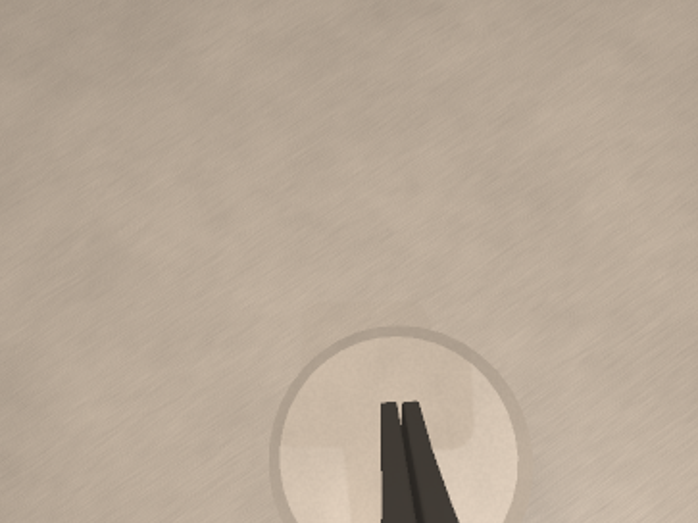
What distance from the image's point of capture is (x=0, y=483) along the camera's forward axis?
289mm

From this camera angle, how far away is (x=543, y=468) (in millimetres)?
257

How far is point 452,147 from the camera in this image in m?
0.317

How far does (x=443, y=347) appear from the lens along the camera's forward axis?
0.521 ft
